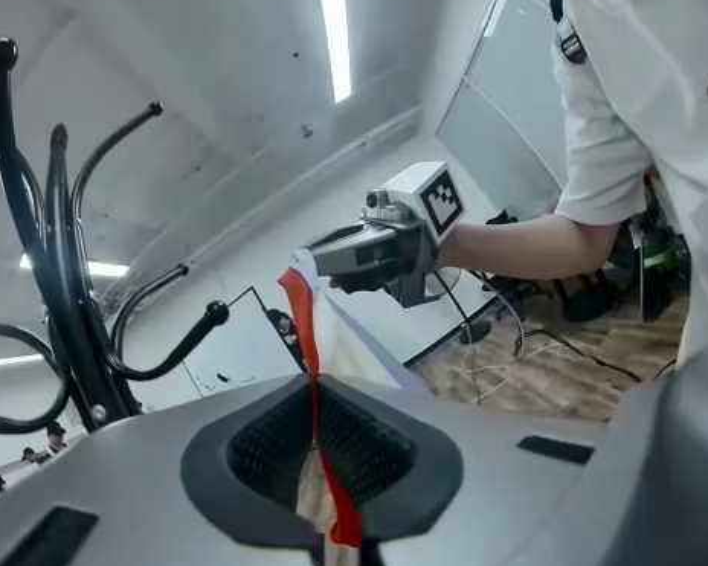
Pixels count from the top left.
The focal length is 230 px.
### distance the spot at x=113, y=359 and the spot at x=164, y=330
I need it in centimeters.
426.9 cm

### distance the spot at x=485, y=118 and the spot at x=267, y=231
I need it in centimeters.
321.1 cm

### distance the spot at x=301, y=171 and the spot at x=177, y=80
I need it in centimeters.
199.0 cm

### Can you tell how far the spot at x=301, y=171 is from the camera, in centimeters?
307.5 cm

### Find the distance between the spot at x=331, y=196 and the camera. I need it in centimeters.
328.1 cm

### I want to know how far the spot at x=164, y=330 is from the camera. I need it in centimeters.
309.8 cm

